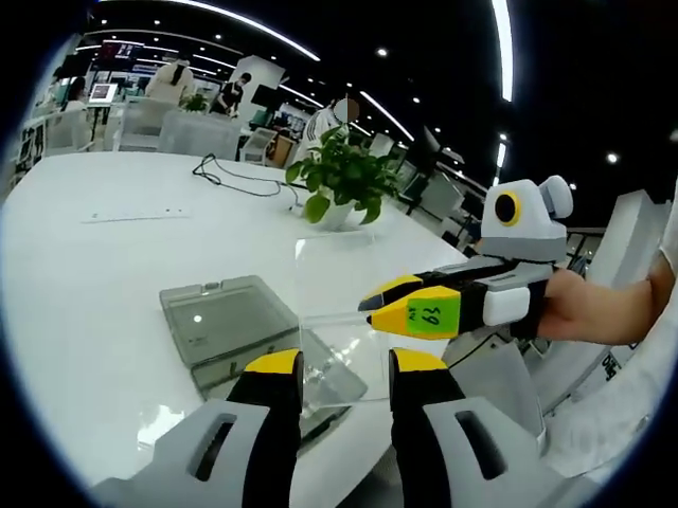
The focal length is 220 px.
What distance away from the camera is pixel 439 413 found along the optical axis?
50mm

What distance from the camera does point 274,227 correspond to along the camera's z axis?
57.5 centimetres

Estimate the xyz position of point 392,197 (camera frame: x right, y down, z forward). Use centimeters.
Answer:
(15.4, -17.6, 68.3)

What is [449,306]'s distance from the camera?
10.5 cm

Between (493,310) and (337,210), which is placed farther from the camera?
(337,210)

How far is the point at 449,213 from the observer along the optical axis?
4.907 m

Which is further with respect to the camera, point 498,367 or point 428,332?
point 498,367

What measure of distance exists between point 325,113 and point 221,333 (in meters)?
1.544

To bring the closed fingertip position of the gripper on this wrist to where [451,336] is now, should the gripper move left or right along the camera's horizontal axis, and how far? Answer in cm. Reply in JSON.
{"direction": "right", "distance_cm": 5.5}

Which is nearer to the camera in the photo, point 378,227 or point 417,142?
point 378,227

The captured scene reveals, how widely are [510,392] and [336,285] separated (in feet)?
0.894

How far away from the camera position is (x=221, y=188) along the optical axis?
628 mm

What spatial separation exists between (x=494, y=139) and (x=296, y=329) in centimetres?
467.7

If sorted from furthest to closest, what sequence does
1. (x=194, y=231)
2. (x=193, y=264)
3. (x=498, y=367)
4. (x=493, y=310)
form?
(x=194, y=231), (x=193, y=264), (x=498, y=367), (x=493, y=310)

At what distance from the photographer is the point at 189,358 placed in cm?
16.5

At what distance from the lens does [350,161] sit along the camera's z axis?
62.0cm

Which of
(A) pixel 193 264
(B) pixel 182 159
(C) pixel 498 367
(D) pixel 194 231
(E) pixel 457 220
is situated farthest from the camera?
(E) pixel 457 220

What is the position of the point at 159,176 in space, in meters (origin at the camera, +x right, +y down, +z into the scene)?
(-0.592, -0.245, 0.501)

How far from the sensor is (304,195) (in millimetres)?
942

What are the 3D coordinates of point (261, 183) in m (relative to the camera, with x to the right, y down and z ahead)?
(-0.342, -0.285, 0.847)

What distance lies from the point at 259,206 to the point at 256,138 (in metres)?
2.303

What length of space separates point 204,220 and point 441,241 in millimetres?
1524

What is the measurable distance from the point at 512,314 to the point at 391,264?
61.0 cm

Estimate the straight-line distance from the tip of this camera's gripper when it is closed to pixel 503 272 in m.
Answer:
0.138

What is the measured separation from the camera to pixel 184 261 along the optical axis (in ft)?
1.016

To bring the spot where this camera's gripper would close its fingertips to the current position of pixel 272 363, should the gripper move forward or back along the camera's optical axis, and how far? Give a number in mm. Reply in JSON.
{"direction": "back", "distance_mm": 28}

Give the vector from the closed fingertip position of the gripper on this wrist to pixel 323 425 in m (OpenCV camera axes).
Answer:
(-0.023, 0.109, 0.051)
